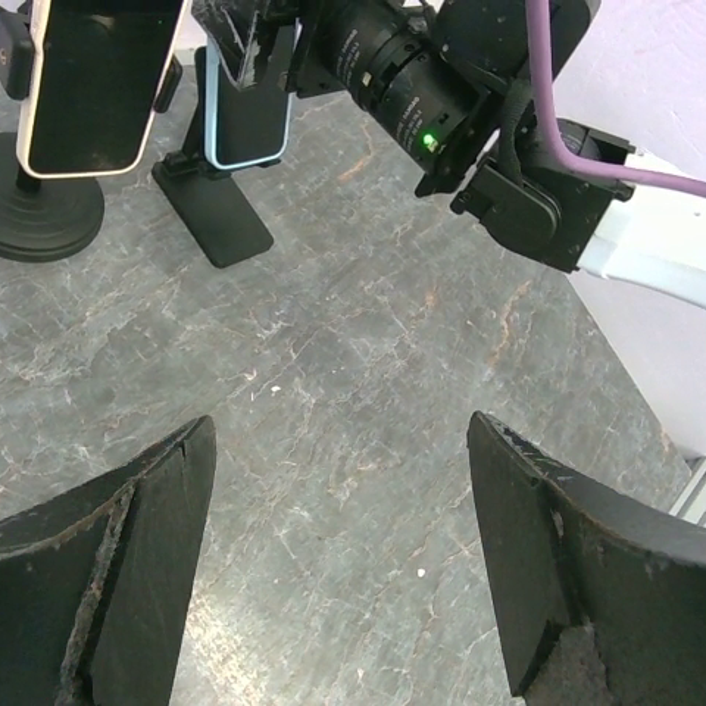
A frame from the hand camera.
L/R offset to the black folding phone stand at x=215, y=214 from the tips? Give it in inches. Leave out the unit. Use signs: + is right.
-4.7
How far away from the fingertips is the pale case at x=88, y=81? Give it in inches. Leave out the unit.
10.7
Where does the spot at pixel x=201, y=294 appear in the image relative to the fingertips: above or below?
above
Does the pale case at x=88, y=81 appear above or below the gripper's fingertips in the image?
above
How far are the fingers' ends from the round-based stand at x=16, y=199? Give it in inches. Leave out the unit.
15.6
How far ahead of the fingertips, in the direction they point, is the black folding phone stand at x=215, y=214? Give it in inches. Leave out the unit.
14.1
